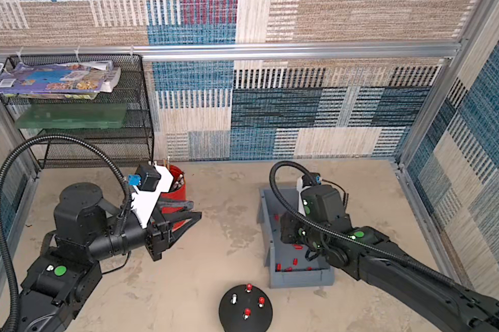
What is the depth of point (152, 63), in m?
1.005
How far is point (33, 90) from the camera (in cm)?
80.6
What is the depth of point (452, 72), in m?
0.993
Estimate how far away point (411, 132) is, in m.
1.187
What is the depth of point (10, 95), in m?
0.815
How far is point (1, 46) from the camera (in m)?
0.946
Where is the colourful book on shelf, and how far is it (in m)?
(77, 79), 0.836 m
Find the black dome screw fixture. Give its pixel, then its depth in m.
(246, 311), 0.791 m
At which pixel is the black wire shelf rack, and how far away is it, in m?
(105, 131), 1.177 m
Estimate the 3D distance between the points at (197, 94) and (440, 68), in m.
0.649
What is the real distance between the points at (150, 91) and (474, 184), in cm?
86.0
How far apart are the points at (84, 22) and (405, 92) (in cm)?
86.8
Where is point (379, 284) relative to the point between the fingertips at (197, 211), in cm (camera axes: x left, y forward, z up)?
-27.5, -7.3, -10.8
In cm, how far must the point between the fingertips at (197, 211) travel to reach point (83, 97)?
36.4
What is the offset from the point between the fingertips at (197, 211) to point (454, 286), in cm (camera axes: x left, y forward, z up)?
-33.7, -15.2, -9.4
